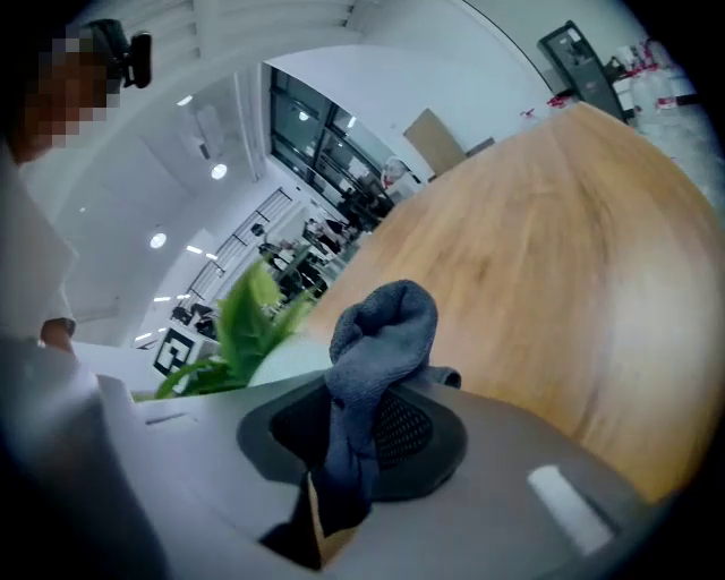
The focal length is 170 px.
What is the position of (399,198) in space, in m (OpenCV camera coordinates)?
(0.731, -1.579, 2.869)

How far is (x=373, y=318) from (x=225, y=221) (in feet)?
25.376

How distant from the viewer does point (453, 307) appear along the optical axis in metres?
0.184

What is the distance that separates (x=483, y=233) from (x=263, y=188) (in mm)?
7848

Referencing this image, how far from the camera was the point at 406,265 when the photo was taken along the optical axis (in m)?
0.357

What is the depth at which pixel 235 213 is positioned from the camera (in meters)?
5.460

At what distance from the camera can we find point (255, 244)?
231.74 inches

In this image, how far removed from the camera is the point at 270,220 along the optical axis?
6.041 m

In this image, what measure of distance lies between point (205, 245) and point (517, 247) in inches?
312.40

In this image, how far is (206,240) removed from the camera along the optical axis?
16.808 feet

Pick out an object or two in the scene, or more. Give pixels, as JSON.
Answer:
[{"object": "grey cloth", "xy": [378, 334]}, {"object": "pot", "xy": [286, 358]}]

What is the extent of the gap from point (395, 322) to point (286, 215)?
7369 millimetres

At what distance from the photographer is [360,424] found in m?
0.080

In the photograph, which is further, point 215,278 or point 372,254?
point 215,278

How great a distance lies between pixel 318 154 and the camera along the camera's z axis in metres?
4.120

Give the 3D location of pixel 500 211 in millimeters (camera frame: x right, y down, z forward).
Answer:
(225, -119, 214)

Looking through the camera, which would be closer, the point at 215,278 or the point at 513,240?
the point at 513,240

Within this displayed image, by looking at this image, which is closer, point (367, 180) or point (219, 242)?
point (367, 180)
